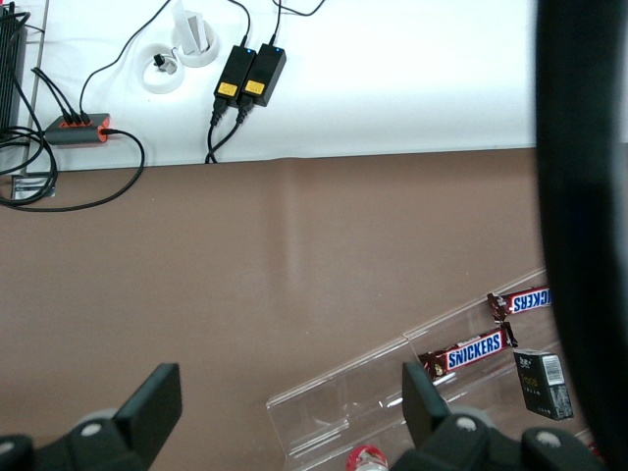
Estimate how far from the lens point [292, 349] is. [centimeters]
about 57.4 cm
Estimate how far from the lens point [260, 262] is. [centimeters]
about 60.9 cm
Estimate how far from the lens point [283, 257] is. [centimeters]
about 61.1 cm
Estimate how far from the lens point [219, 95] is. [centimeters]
about 63.4 cm
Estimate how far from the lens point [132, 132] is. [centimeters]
about 66.4 cm
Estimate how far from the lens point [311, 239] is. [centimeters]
about 62.1 cm
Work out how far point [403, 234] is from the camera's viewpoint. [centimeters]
about 62.6 cm
